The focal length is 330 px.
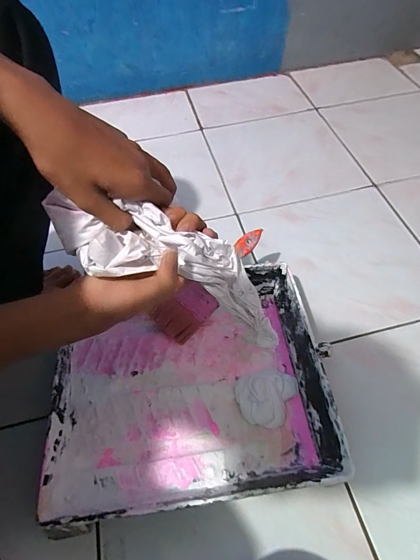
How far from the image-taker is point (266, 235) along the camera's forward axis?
63.3cm

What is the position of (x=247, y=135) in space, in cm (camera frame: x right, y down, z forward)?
(9.3, -35.5, 81.1)

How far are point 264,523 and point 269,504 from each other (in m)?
0.020

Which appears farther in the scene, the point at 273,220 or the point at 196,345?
the point at 273,220

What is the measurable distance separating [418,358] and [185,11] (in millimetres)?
882

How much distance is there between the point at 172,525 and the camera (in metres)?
0.398

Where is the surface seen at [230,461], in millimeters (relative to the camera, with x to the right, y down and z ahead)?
(25, 224, 404)

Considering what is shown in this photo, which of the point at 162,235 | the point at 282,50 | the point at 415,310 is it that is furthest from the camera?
the point at 282,50

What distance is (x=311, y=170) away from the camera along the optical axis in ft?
2.393

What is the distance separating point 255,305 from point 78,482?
29.4 centimetres

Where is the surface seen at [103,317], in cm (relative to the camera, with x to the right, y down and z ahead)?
(-10.4, 3.6, 32.1)

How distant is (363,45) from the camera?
0.940 m

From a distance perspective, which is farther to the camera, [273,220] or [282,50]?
[282,50]

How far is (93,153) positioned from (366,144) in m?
0.734

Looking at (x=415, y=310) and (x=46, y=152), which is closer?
(x=46, y=152)

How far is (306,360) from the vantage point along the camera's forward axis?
1.492 feet

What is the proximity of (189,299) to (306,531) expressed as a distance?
1.044 ft

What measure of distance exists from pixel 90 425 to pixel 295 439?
0.265 metres

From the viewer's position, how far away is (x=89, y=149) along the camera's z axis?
9.90 inches

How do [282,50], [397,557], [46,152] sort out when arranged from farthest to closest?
[282,50] > [397,557] > [46,152]

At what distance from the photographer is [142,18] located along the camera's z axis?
0.762 metres

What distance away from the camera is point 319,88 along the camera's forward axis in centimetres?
89.4

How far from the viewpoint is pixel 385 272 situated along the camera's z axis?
22.72 inches
